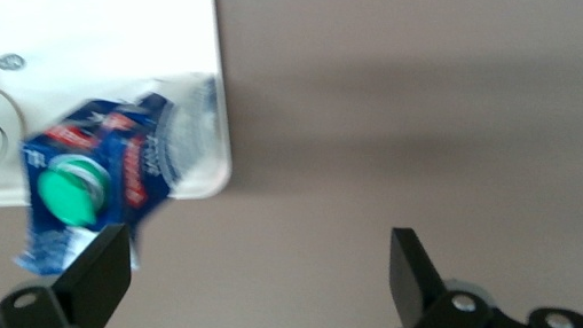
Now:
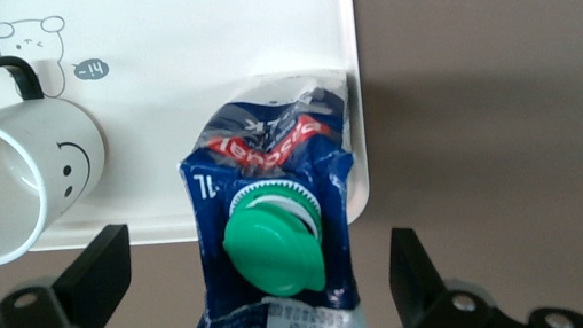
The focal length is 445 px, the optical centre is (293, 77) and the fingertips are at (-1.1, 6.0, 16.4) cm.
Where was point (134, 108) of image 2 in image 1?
[46, 94]
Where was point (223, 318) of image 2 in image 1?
[40, 237]
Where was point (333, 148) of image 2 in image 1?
[118, 137]
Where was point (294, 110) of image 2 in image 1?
[116, 109]
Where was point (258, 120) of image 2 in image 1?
[101, 113]
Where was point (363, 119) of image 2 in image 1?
[226, 113]
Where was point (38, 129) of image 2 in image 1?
out of view
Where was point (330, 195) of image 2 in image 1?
[110, 167]
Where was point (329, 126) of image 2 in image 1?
[137, 122]
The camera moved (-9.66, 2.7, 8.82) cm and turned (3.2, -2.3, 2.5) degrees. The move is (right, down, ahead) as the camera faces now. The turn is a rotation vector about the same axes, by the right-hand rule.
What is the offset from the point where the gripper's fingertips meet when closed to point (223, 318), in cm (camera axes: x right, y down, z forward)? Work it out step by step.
Match in image 1: (40, 237)
Lens distortion: small
Corrected for the turn = (40, 237) rotated by (-3.2, 2.3, -2.5) degrees = (65, 272)
Disparity in x = 65 - 223 = -158 px
Pixels from centre = 65 - 293 = -228 px
Depth = (focal length * move right - pixels from centre * move ahead) / disparity = (445 * (-9.66) - (-228) * 8.82) / (-158) = (-4298.7 - (-2010.96)) / (-158) = -2287.74 / (-158) = 14.5 cm
Right of the camera = (x - centre x) * depth / focal length = (223 - 293) * 14.5 / 445 = -2.3 cm
Down from the camera = (y - centre y) * depth / focal length = (318 - 77) * 14.5 / 445 = 7.9 cm
From the fingertips = (right, down, depth) - fingertips = (-2.3, 7.9, 14.5) - (-1.1, 6.0, 16.4) = (-1.2, 1.9, -1.9) cm
Is that point where the fingertips would close? maybe
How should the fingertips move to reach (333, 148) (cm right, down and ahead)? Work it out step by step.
Match in image 1: (118, 137)
Lens distortion: small
Corrected for the turn = (118, 137) rotated by (-3.2, 2.3, -2.5) degrees = (140, 169)
Disparity in x = 140 - 333 = -193 px
Pixels from centre = 140 - 293 = -153 px
Depth = (focal length * move right - pixels from centre * move ahead) / disparity = (445 * (-9.66) - (-153) * 8.82) / (-193) = (-4298.7 - (-1349.46)) / (-193) = -2949.24 / (-193) = 15.3 cm
Right of the camera = (x - centre x) * depth / focal length = (333 - 293) * 15.3 / 445 = 1.4 cm
Down from the camera = (y - centre y) * depth / focal length = (148 - 77) * 15.3 / 445 = 2.4 cm
From the fingertips = (right, down, depth) - fingertips = (1.4, 2.4, 15.3) - (-1.1, 6.0, 16.4) = (2.5, -3.6, -1.1) cm
Is that point where the fingertips would close? no
